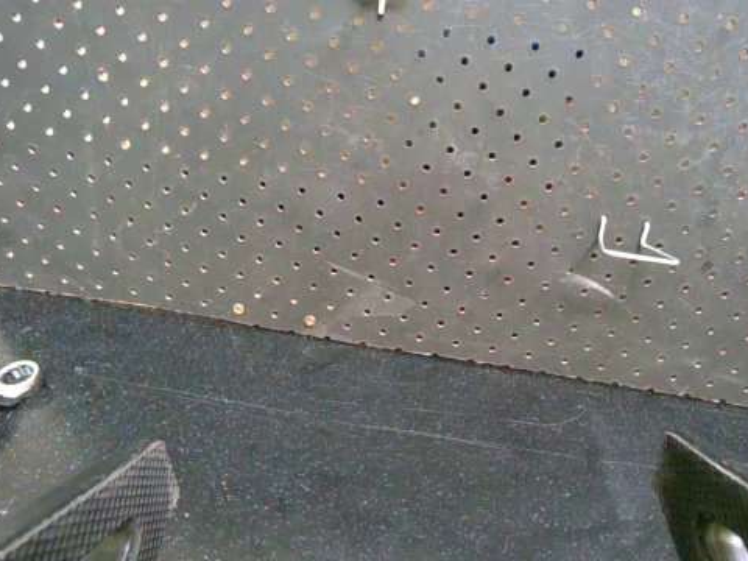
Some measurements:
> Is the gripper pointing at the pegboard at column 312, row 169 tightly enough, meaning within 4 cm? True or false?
false
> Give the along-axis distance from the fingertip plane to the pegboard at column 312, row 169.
24.7 cm
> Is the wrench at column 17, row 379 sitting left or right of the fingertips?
left
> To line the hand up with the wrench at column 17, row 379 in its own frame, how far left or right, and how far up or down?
left by 24.1 cm / down by 11.1 cm
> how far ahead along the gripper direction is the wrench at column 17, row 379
15.5 cm
